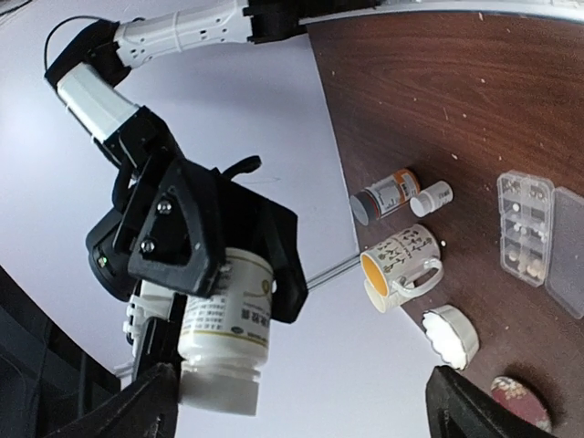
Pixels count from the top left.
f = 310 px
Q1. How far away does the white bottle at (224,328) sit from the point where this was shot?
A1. about 0.096 meters

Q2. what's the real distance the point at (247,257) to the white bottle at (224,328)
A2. about 0.028 meters

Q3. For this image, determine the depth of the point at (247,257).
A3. about 0.113 meters

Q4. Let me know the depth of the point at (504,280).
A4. about 0.358 meters

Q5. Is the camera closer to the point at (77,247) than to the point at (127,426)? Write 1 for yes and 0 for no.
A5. 0

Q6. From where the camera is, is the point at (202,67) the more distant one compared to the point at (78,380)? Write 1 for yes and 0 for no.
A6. 0

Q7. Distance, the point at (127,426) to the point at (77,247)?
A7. about 0.784 meters

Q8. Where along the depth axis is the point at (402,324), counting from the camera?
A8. about 0.794 meters

